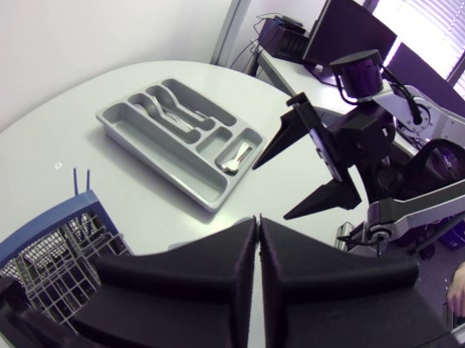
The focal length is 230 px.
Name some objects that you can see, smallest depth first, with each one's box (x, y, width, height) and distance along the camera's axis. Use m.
silver spoon: [218, 142, 34, 33], 0.524 m
gray cutlery tray: [96, 78, 168, 134], 0.542 m
black computer monitor: [303, 0, 94, 85], 1.034 m

